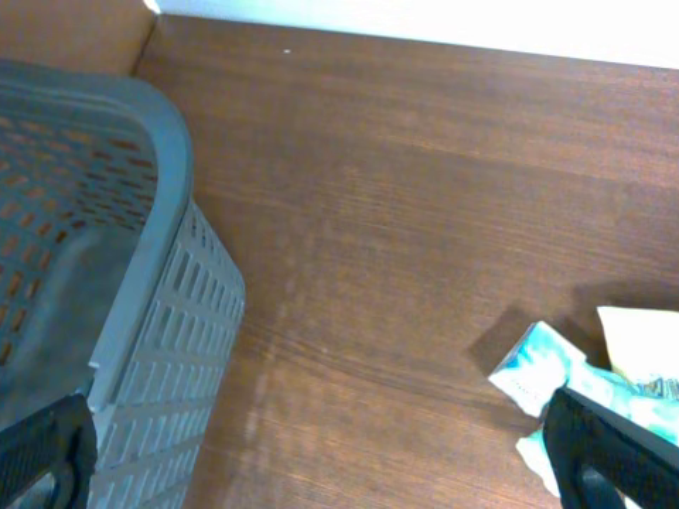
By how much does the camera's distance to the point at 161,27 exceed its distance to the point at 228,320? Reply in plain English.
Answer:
About 207 millimetres.
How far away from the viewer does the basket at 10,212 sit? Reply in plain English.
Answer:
Somewhere near 420 millimetres.
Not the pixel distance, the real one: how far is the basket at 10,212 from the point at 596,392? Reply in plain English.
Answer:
approx 554 millimetres
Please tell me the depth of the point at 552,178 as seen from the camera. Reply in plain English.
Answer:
The depth is 509 millimetres.
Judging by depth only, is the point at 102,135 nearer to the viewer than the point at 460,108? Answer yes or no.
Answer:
yes
